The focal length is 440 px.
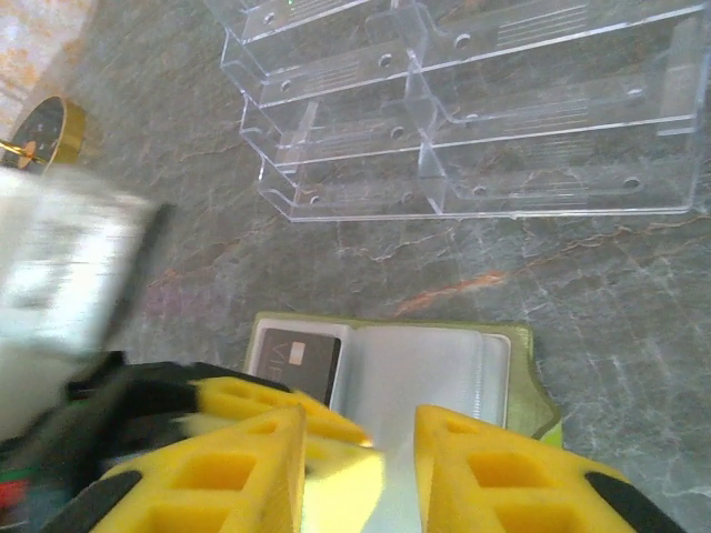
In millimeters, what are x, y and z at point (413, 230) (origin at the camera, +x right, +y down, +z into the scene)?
(27, -16, 219)

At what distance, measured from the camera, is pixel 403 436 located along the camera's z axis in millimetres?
178

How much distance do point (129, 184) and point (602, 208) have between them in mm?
377

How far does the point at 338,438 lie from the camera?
0.15 m

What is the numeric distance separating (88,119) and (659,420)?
569 millimetres

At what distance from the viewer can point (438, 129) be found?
0.19 metres

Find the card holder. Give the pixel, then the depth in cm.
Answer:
[428,373], 18.1 cm

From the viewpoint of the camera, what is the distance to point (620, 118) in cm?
16.7

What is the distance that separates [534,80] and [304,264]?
152 mm

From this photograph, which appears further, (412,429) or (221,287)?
(221,287)

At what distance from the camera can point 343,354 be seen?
0.21 m

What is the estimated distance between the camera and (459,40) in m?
0.17

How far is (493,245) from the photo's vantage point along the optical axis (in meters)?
0.20

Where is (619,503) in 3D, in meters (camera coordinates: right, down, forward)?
(0.034, 0.032, 0.056)

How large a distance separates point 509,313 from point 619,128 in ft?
0.30

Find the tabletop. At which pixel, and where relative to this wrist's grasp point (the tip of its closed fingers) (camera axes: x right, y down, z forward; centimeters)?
(623,278), offset (10.0, -2.9, 7.1)

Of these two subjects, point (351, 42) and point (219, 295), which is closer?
point (351, 42)

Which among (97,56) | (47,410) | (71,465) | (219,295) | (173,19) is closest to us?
(71,465)

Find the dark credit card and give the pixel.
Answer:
(291, 360)

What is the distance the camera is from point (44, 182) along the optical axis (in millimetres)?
99
